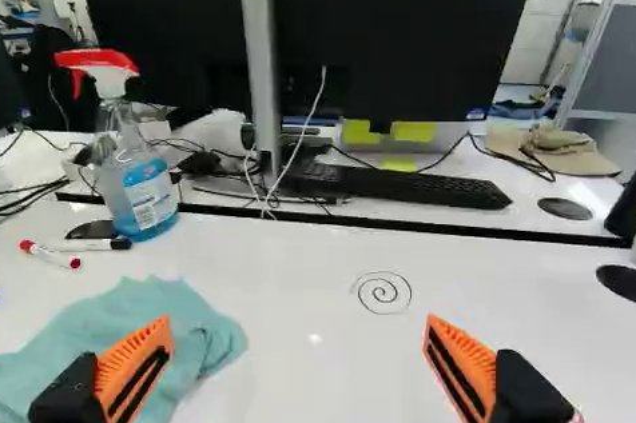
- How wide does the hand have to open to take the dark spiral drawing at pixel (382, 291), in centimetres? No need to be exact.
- Roughly 7 centimeters.
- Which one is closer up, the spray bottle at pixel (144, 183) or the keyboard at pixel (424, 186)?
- The spray bottle is nearer the lens.
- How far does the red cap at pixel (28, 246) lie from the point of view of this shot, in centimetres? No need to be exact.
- 48 centimeters, roughly.
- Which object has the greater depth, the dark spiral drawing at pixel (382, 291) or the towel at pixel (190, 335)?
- The dark spiral drawing lies farther out.
